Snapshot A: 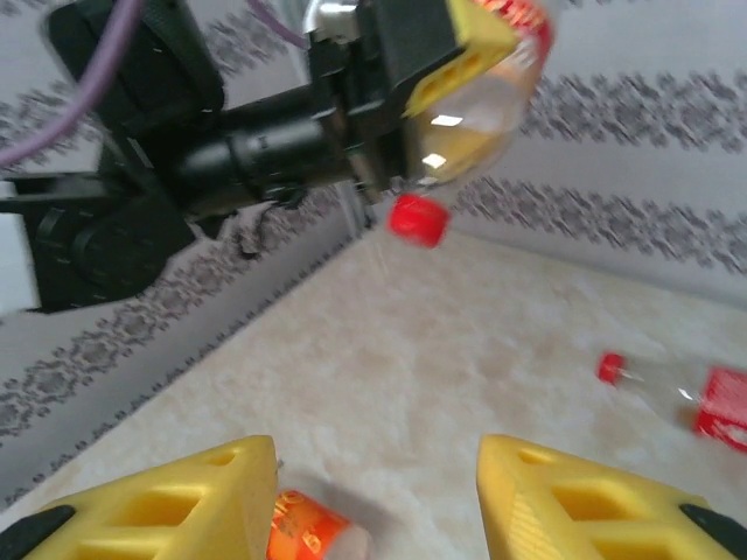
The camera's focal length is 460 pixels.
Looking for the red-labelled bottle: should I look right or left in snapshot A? right
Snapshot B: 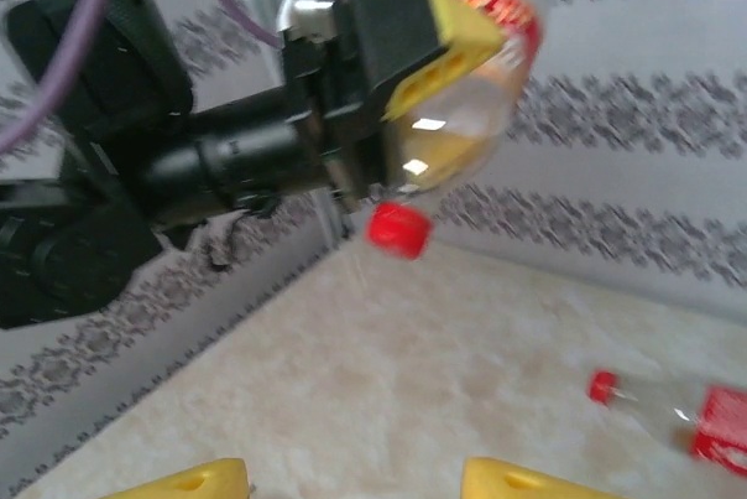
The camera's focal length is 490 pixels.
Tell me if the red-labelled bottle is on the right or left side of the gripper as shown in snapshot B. right
